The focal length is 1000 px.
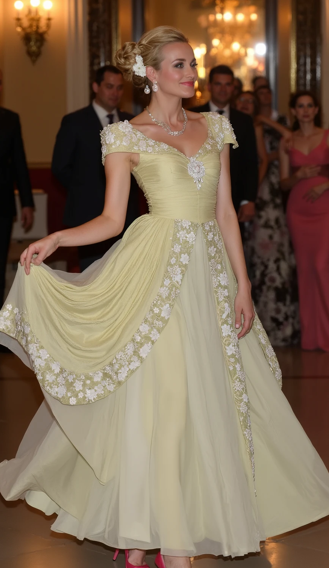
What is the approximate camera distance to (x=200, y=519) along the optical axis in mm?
2821

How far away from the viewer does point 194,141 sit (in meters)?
3.10

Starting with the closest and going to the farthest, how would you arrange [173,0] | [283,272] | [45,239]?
[45,239] < [283,272] < [173,0]

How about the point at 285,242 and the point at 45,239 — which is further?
the point at 285,242

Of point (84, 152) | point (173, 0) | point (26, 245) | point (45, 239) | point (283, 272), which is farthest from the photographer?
point (173, 0)

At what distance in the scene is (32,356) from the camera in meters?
2.96

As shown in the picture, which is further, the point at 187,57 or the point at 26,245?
the point at 26,245

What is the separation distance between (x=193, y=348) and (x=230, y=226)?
0.47 m

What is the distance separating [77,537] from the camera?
2929 millimetres

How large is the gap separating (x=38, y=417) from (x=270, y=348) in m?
0.80

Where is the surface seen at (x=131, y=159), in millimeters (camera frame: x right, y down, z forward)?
(-101, -379, 3029)

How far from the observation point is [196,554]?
276 centimetres

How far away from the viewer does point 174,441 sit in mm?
2804

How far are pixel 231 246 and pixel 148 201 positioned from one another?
0.30m

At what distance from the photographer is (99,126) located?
5833 millimetres

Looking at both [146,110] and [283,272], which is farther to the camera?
[283,272]

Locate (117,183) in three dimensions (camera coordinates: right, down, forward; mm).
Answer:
(-141, -302, 2986)

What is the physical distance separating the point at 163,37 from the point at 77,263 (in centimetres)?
621

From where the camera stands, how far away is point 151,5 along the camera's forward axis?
11103 millimetres

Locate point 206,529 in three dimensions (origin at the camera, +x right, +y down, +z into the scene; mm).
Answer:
(118, 688, 2820)

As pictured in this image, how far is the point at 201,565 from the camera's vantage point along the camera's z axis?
307 centimetres

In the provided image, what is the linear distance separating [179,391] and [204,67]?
9040 mm

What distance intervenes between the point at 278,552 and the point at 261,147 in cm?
451
